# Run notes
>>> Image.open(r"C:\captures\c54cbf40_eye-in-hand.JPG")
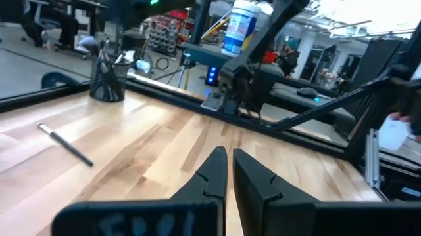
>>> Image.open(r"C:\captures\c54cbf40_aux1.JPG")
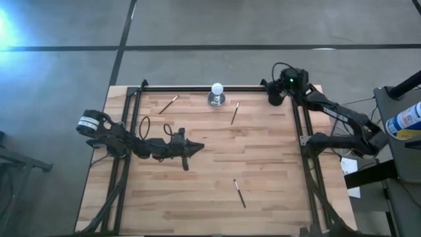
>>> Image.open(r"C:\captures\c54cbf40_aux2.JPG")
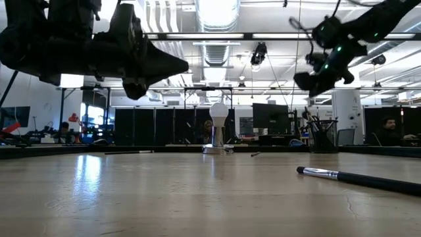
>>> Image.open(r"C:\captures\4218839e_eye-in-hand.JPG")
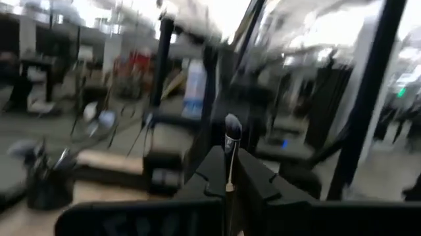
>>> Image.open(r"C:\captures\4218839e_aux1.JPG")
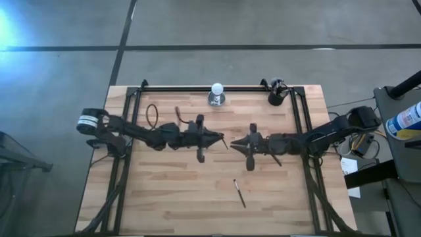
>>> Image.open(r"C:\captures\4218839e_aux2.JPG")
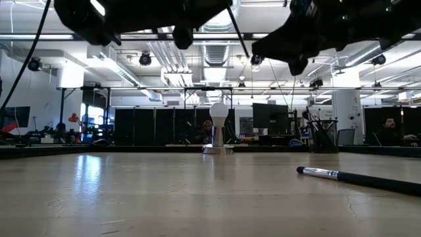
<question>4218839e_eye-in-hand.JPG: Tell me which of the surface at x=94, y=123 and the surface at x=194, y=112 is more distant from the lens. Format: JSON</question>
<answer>{"estimate": "surface at x=94, y=123"}</answer>
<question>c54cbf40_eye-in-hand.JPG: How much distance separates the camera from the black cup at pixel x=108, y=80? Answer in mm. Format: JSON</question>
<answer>{"estimate_mm": 506}</answer>
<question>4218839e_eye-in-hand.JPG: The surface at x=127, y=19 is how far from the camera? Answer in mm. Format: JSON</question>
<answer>{"estimate_mm": 4236}</answer>
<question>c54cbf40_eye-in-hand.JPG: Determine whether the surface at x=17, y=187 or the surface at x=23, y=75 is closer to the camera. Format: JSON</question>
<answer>{"estimate": "surface at x=17, y=187"}</answer>
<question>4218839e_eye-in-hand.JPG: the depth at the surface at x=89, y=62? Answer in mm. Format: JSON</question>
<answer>{"estimate_mm": 4053}</answer>
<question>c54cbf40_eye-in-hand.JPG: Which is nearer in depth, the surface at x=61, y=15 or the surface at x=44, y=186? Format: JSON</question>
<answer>{"estimate": "surface at x=44, y=186"}</answer>
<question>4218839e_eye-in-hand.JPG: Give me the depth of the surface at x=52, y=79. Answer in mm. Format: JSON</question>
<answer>{"estimate_mm": 3581}</answer>
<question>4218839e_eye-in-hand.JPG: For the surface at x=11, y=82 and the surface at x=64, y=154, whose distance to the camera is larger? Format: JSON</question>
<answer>{"estimate": "surface at x=11, y=82"}</answer>
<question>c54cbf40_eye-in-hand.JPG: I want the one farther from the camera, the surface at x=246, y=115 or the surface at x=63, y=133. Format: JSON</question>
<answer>{"estimate": "surface at x=246, y=115"}</answer>
